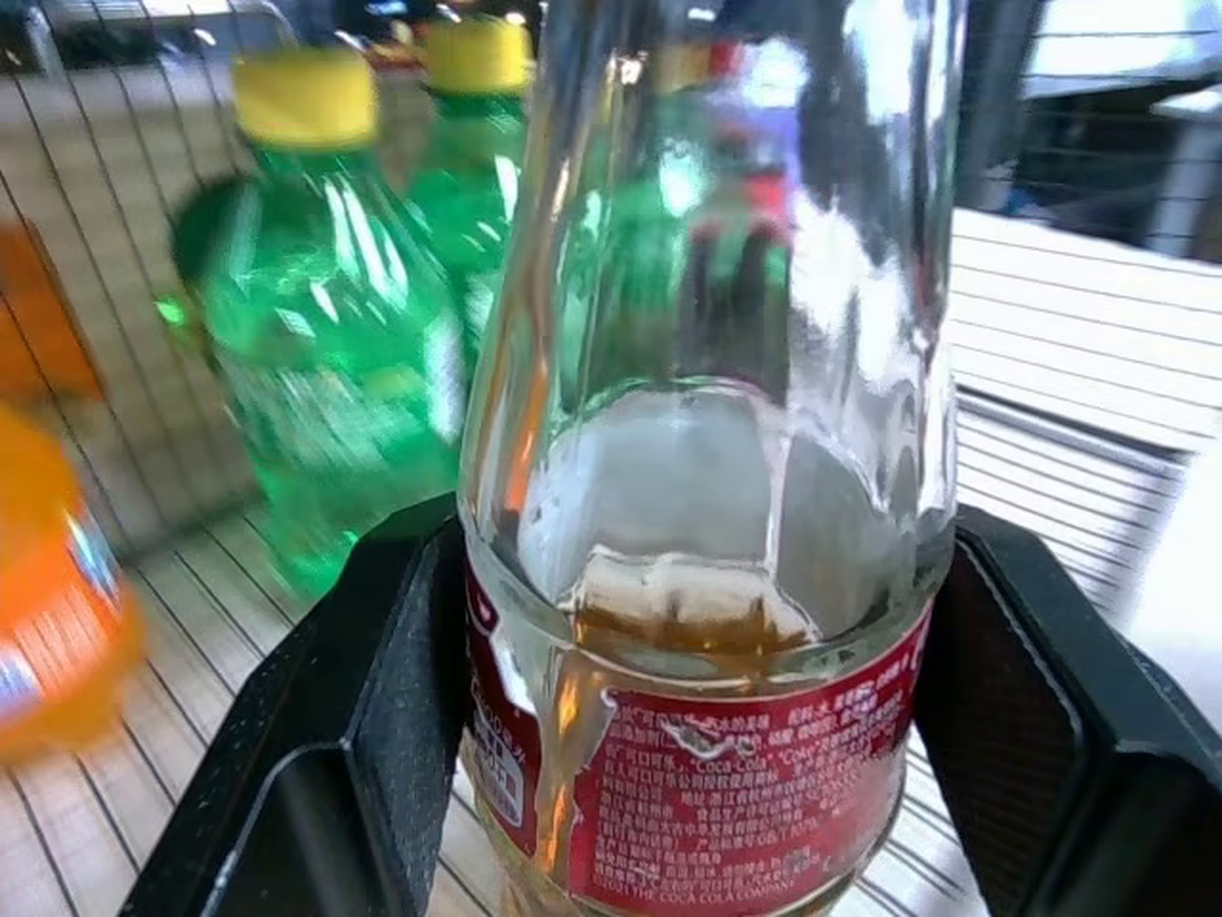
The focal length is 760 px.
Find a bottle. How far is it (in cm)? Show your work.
Pixel: (329, 310)
Edge pixels: (213, 347), (440, 278)
Size in pixels = √((440 − 213)² + (347 − 278)²) = 237 px
Physical size ≈ 5.9 cm
Distance from the camera = focal length × physical size ÷ size in pixels = 760 × 5.9 ÷ 237 = 18.9 cm
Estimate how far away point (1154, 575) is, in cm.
24.9
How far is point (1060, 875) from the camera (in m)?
0.062
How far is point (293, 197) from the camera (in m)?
0.175
